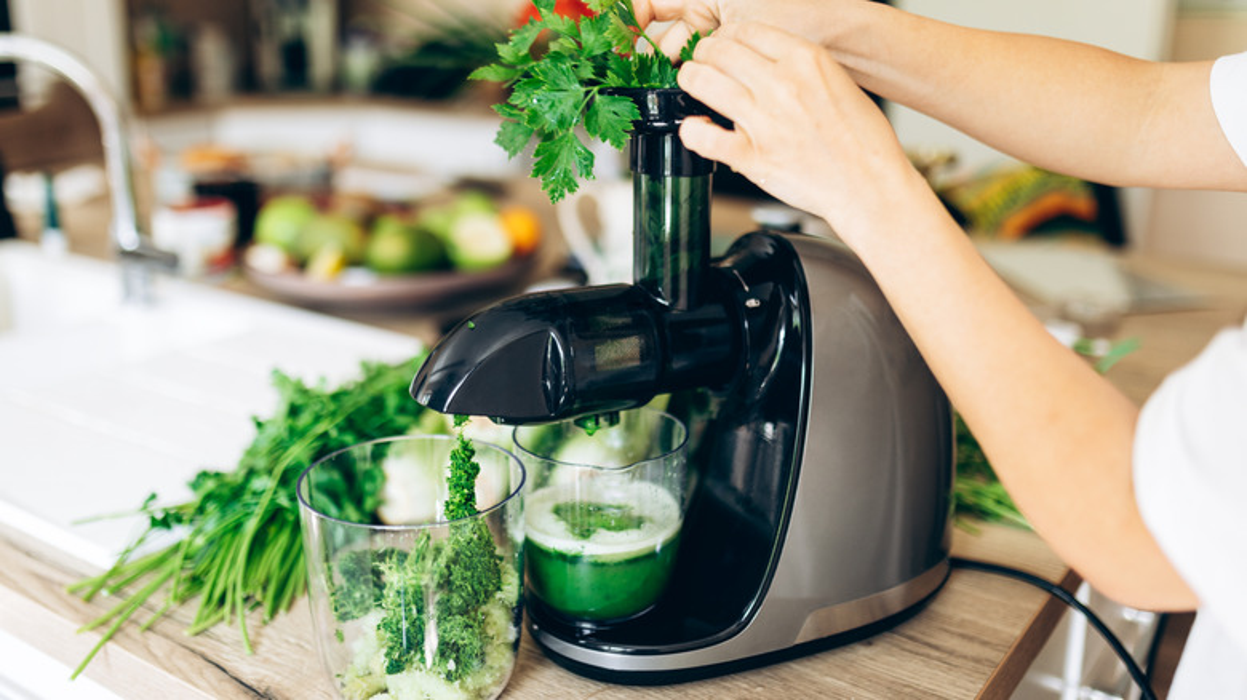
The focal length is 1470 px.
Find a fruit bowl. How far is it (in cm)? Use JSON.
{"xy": [387, 285], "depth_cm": 152.0}
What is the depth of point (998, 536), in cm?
104.4
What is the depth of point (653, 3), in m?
0.965
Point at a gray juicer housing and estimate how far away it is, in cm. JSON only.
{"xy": [761, 448], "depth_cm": 88.9}
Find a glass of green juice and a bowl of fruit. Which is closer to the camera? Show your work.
Glass of green juice: at (603, 513), depth ~ 85.9 cm
Bowl of fruit: at (390, 250), depth ~ 156.6 cm
Compare the depths: 85.9 < 156.6
Closer to the camera: glass of green juice
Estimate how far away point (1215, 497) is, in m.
0.687
